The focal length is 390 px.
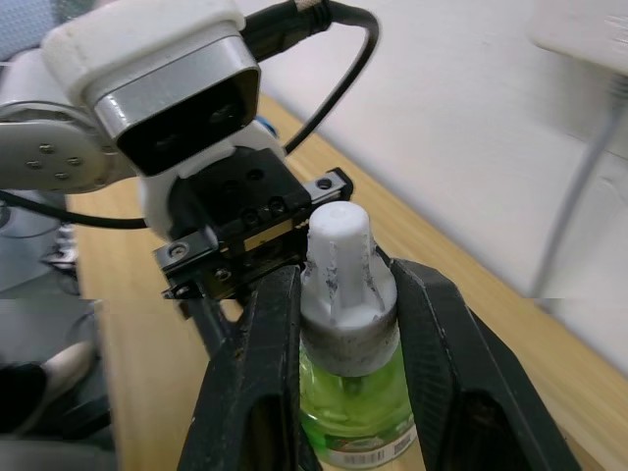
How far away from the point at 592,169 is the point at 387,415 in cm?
22.4

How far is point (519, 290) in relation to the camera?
0.334 metres

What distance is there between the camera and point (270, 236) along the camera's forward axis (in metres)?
0.134

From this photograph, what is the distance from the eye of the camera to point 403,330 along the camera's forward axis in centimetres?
8.8

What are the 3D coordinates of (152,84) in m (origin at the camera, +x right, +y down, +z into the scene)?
(-0.037, -0.034, 0.088)

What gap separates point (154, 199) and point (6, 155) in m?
0.048

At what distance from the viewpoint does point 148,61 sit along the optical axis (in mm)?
87

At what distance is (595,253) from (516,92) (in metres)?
0.124

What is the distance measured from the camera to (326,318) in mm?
86

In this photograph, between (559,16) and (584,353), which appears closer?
(559,16)

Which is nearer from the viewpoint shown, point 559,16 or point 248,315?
point 248,315

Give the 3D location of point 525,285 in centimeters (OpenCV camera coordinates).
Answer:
(18.2, 4.4, 32.8)

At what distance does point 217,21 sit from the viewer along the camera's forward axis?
0.296 ft

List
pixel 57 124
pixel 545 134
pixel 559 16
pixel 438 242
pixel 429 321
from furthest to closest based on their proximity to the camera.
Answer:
1. pixel 438 242
2. pixel 545 134
3. pixel 559 16
4. pixel 57 124
5. pixel 429 321

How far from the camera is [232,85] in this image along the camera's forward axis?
0.310 ft

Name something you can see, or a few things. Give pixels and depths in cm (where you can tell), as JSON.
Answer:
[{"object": "printed label band", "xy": [368, 446]}, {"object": "white ribbed cap", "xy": [339, 266], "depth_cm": 8.3}]

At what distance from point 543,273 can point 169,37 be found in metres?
0.322

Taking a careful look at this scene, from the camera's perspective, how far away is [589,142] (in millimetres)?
230
